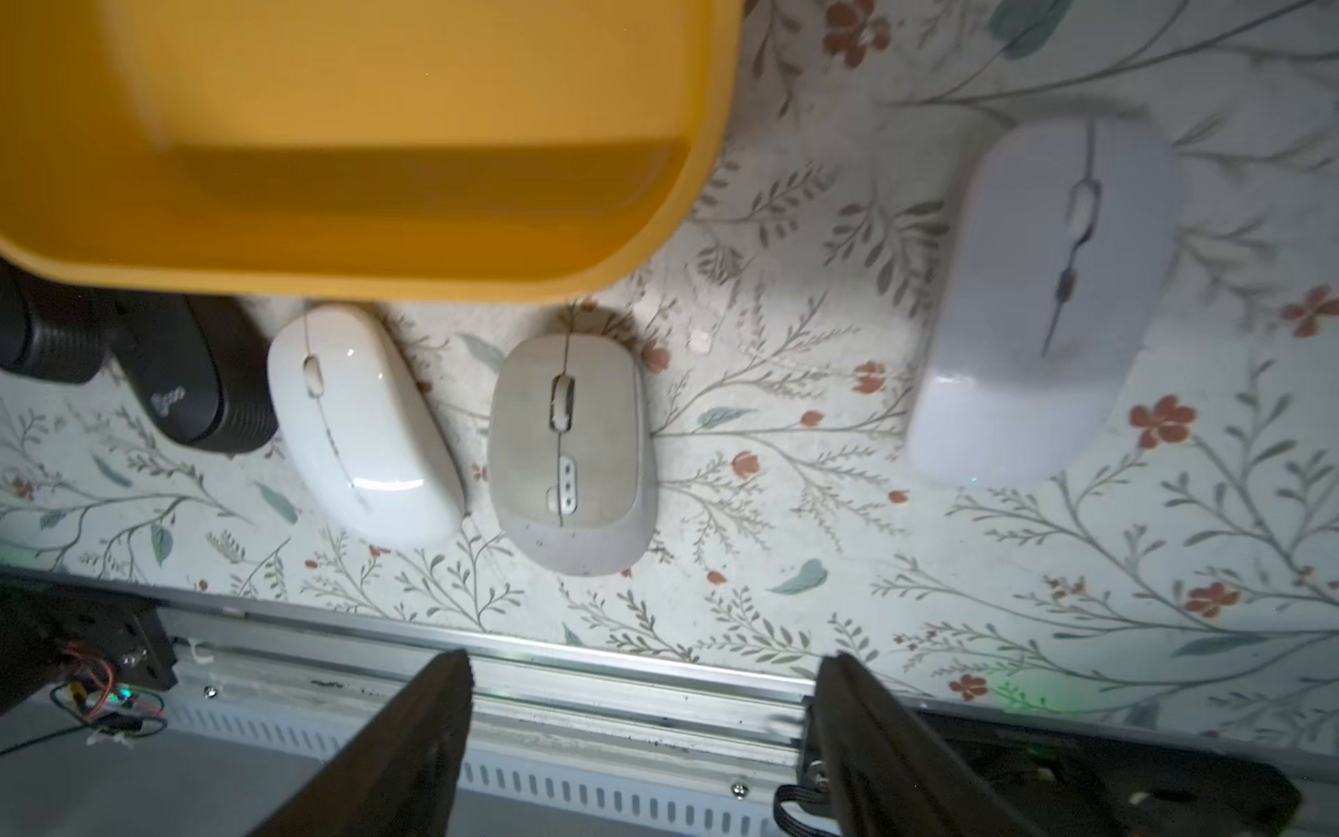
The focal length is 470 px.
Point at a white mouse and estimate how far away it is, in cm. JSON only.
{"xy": [1042, 306], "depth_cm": 14.1}
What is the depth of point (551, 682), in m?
0.266
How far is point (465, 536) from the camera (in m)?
0.241
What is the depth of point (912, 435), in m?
0.169
